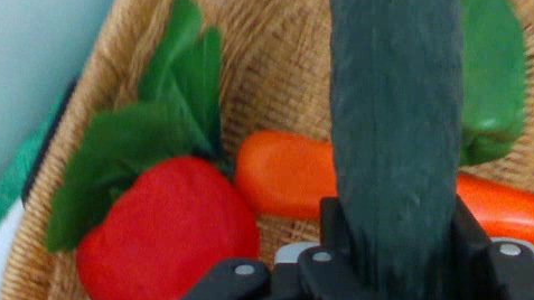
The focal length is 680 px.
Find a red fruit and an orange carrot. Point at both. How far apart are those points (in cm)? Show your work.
Red fruit: pixel (183, 219), depth ≈ 27.6 cm
Orange carrot: pixel (284, 169), depth ≈ 30.4 cm
Gap in the image plane ≈ 4.6 cm
Depth gap = 30.4 - 27.6 = 2.8 cm
Straight-line distance = √(gap in the image plane² + depth gap²) = √(4.6² + 2.8²) = 5.4 cm
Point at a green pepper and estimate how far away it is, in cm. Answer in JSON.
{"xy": [494, 48], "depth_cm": 29.1}
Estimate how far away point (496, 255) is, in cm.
14.2
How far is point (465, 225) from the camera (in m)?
0.163
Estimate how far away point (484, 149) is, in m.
0.315
